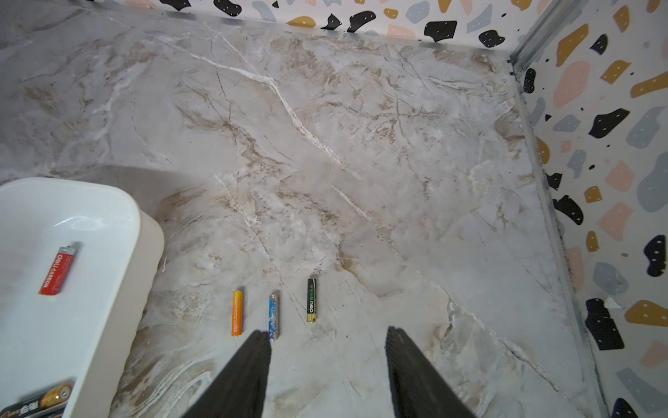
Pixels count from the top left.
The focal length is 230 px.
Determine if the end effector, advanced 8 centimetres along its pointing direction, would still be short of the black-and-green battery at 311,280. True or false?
True.

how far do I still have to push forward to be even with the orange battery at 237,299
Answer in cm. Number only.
12.7

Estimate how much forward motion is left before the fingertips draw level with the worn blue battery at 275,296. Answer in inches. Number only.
5.2

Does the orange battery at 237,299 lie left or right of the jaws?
left

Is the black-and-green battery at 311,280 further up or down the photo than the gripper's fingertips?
Up.

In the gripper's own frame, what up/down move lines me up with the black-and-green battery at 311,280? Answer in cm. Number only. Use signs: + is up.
-10.4

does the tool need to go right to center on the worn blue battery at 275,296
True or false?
False.

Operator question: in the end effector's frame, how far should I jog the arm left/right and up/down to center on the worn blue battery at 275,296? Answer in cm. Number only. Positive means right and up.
-6.3, -11.3

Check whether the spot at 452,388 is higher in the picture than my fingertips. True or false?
False.

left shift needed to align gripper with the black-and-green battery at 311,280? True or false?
True.

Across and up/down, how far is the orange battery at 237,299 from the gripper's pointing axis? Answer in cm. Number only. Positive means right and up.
-10.3, -11.3

